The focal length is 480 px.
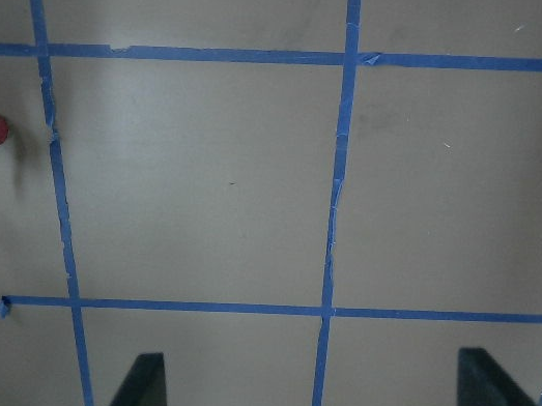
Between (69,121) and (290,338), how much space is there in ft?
0.936

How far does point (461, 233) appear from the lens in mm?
431

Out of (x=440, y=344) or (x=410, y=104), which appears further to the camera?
(x=440, y=344)

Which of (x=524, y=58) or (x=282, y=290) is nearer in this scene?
(x=524, y=58)

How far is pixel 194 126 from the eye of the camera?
15.63 inches

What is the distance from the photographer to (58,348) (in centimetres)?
49.0

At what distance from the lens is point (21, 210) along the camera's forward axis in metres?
0.431

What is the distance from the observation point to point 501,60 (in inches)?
14.60

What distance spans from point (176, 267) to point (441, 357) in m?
0.277

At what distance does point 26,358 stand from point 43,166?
215 millimetres

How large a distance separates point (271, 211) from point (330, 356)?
0.556 feet

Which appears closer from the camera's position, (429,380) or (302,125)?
(302,125)

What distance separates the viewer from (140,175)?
1.361 ft

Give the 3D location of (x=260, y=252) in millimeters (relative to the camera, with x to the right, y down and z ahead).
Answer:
(-9, 45, 442)

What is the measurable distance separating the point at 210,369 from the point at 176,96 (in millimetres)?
278

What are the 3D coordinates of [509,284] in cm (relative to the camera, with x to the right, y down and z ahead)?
(22.2, 7.6, 45.0)

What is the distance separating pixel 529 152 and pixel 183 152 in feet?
0.947

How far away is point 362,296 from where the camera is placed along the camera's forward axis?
1.505 ft

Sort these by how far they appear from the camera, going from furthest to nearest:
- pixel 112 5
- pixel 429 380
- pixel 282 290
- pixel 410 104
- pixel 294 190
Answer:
pixel 429 380, pixel 282 290, pixel 294 190, pixel 410 104, pixel 112 5

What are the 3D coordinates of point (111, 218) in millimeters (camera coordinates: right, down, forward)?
(-143, 13, 432)

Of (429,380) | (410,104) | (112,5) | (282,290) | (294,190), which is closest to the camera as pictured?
(112,5)

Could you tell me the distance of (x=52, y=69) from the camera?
1.251 ft

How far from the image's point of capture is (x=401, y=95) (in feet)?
1.258
